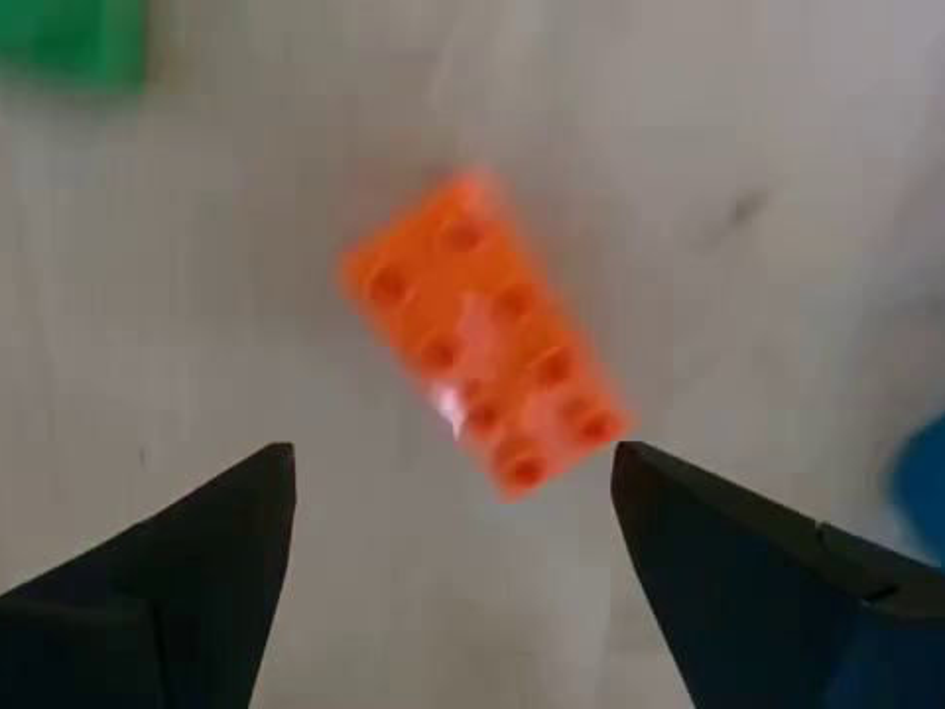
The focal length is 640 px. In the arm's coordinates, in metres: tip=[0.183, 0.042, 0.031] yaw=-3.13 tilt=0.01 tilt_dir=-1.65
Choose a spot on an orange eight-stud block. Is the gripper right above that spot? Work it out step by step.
Orange eight-stud block: pixel (487, 337)
Going straight down, the gripper lands at: (448, 426)
Error right in the image: about 0.007 m
Error up in the image: about 0.017 m
Image right, in the arm's axes = (cos(yaw), sin(yaw)) = (cos(-3.13), sin(-3.13)) = (-1.000, -0.012)
Image up, in the arm's axes = (-sin(yaw), cos(yaw)) = (0.012, -1.000)
Move = error right * image right + error up * image up = 0.007 * (-1.000, -0.012) + 0.017 * (0.012, -1.000) = (-0.007, -0.017) m
Goal = tip + move = (0.183, 0.042) + (-0.007, -0.017) = (0.176, 0.025) m
Length of the move = sqrt((-0.007)^2 + (-0.017)^2) = 0.018 m
Lined up (within 0.02 m)? 0.018 < 0.02, so yes
